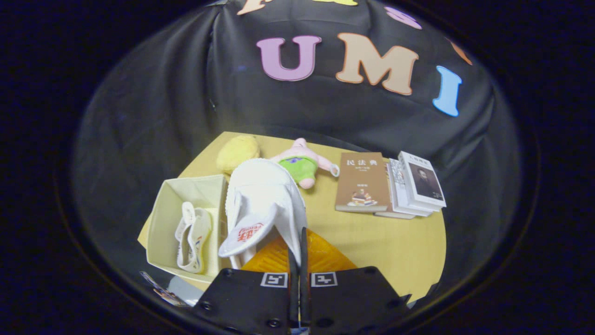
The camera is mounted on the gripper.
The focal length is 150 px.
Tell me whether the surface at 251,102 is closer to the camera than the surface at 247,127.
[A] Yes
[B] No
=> A
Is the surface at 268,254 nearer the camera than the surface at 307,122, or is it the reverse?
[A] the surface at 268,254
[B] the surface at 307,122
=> A
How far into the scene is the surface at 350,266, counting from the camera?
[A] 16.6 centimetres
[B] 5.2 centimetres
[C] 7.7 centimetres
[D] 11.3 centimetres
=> C
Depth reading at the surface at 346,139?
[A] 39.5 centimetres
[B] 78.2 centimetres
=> B
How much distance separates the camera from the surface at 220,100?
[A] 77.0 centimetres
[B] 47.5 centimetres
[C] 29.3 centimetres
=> A
